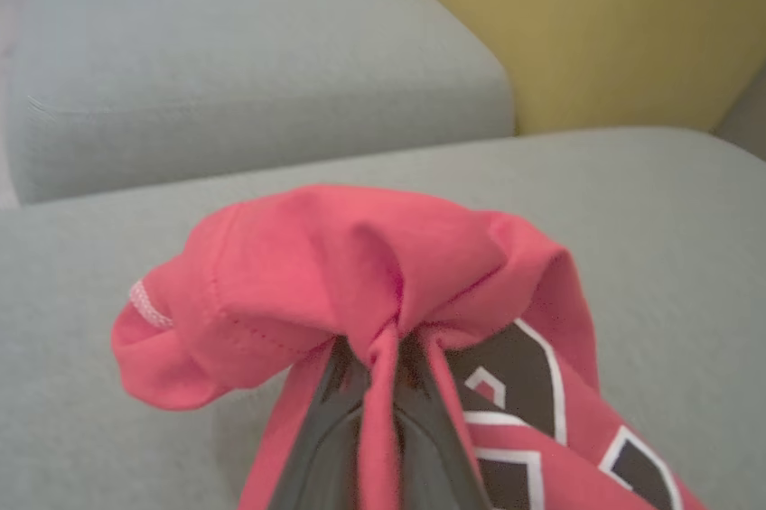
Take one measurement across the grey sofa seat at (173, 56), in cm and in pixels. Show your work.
True size ≈ 50.5 cm
Opposite edges: (12, 79), (454, 18)
Size in the image = √((454 - 12)² + (79 - 18)²) = 446 px
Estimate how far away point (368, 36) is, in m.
0.48
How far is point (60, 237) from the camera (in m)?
0.22
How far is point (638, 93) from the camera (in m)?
0.51
